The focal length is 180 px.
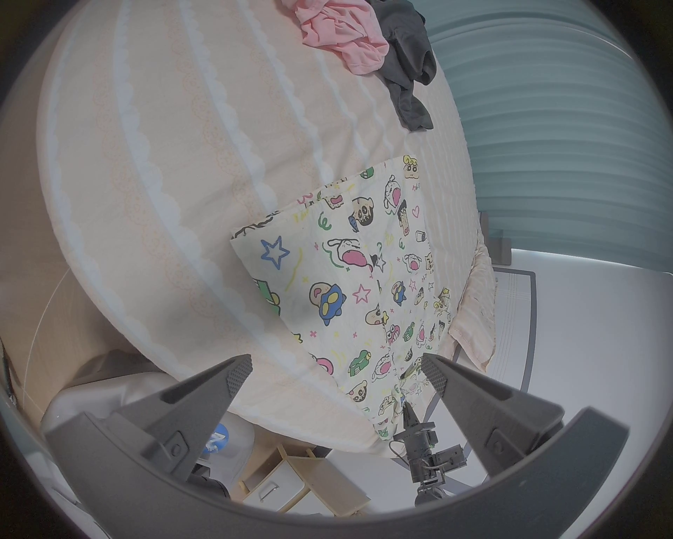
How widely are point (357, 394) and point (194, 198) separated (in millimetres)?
327

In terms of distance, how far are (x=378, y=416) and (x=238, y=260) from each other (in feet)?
1.285

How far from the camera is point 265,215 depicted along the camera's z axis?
152 millimetres

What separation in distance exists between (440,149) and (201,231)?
0.616 metres

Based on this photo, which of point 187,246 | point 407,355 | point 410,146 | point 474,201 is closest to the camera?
point 187,246

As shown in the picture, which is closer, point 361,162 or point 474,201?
point 361,162

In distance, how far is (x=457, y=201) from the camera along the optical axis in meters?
0.578

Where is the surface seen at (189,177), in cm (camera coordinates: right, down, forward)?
(-11.0, -6.9, 10.4)

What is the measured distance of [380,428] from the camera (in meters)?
0.319

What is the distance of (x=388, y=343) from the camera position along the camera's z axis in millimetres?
297

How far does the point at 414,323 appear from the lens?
1.248 feet

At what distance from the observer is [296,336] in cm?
17.7

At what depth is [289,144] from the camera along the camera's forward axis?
15.4cm

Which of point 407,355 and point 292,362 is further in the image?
point 407,355

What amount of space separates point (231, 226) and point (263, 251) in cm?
3.4

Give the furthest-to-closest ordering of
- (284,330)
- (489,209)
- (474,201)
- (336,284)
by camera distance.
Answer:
(489,209) > (474,201) > (336,284) > (284,330)

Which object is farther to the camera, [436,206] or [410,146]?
[436,206]

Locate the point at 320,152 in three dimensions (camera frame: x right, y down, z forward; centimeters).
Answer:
(-1.7, -12.9, 17.9)

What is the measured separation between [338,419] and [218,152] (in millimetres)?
387

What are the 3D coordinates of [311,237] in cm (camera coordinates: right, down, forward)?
(-2.3, -2.9, 16.6)

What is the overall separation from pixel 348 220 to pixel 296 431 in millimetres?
295

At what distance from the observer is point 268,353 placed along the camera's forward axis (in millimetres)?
164

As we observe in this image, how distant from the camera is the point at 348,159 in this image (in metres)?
0.204
